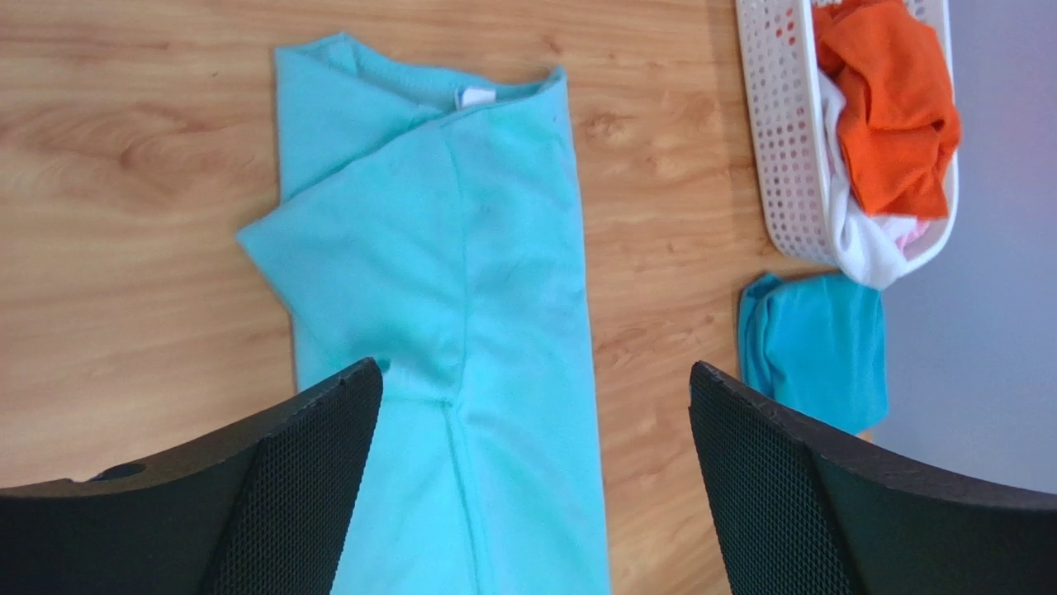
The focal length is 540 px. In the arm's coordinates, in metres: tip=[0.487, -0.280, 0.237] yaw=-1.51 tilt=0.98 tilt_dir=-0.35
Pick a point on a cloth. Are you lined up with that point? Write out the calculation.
Cloth: pixel (416, 246)
Spot straight below the gripper: (360, 328)
Offset right in the image: about 0.036 m
Offset up in the image: about 0.054 m
Image right, in the arm's axes = (cos(yaw), sin(yaw)) = (cos(-1.51), sin(-1.51)) = (0.061, -0.998)
Image up, in the arm's axes = (-sin(yaw), cos(yaw)) = (0.998, 0.061)
Move = offset right * image right + offset up * image up = 0.036 * (0.061, -0.998) + 0.054 * (0.998, 0.061) = (0.056, -0.033) m
Goal = tip + move = (0.487, -0.280) + (0.056, -0.033) = (0.543, -0.313) m
Distance to move = sqrt(0.056^2 + (-0.033)^2) = 0.065 m
Lined up (within 0.02 m)? 0.065 >= 0.02, so no
